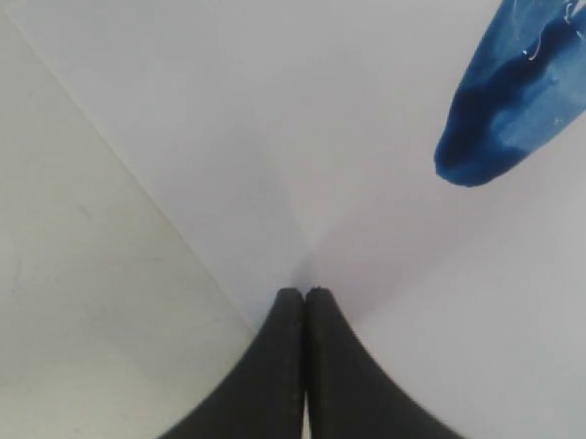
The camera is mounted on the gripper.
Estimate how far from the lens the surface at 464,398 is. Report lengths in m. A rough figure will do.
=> 0.15 m from the camera.
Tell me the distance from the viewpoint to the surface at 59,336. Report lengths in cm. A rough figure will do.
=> It's about 11 cm away.
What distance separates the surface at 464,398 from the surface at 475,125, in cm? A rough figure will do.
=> Looks like 8 cm.
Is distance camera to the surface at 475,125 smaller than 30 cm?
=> Yes
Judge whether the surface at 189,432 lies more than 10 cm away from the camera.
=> No
